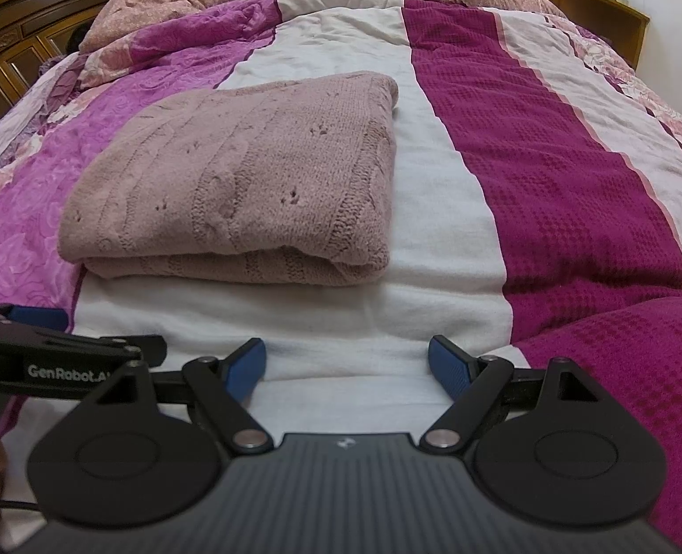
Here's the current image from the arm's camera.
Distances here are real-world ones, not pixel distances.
Prompt: Say how far the spot at pixel (486, 16) is from the spot at pixel (476, 164).
Response: ~47.9 centimeters

Prompt: Between the spot at pixel (506, 230) and the spot at pixel (476, 164), which is further from where the shot was taken?
Response: The spot at pixel (476, 164)

Prompt: Check the photo: how much farther is the spot at pixel (372, 301) than the spot at pixel (306, 425)?
Response: ~3.8 centimeters

